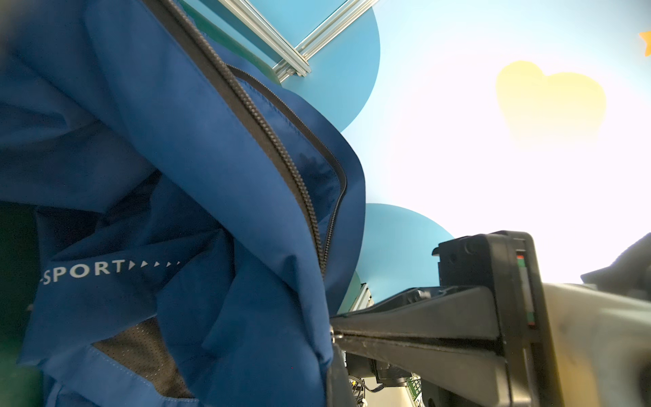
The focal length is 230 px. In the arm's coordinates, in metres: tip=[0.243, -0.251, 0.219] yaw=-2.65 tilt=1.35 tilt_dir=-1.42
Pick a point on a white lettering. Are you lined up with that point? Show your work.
White lettering: pixel (86, 269)
Going straight down, the gripper lands at: (126, 393)
Error right in the picture: about -0.062 m
Error up in the picture: about 0.055 m
Picture right, in the arm's axes = (cos(yaw), sin(yaw)) = (cos(-2.65), sin(-2.65)) = (-0.882, -0.472)
Picture up, in the arm's axes = (-sin(yaw), cos(yaw)) = (0.472, -0.882)
Move = error right * picture right + error up * picture up = -0.062 * (-0.882, -0.472) + 0.055 * (0.472, -0.882) = (0.081, -0.019) m
New position = tip + move = (0.243, -0.251) + (0.081, -0.019) = (0.324, -0.270) m
Distance to move = sqrt(0.081^2 + (-0.019)^2) = 0.083 m
Lined up (within 0.02 m)? 0.083 >= 0.02, so no
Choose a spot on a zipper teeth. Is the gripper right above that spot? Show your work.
Zipper teeth: pixel (220, 65)
Going straight down, the gripper lands at: (126, 393)
Error right in the picture: about -0.083 m (measured in the arm's xy plane; from this camera angle, the point appears right of the landing spot)
Error up in the picture: about 0.073 m
Picture right, in the arm's axes = (cos(yaw), sin(yaw)) = (cos(-2.65), sin(-2.65)) = (-0.882, -0.472)
Picture up, in the arm's axes = (-sin(yaw), cos(yaw)) = (0.472, -0.882)
Move = error right * picture right + error up * picture up = -0.083 * (-0.882, -0.472) + 0.073 * (0.472, -0.882) = (0.108, -0.025) m
New position = tip + move = (0.243, -0.251) + (0.108, -0.025) = (0.351, -0.276) m
Distance to move = sqrt(0.108^2 + (-0.025)^2) = 0.111 m
Lined up (within 0.02 m)? 0.111 >= 0.02, so no
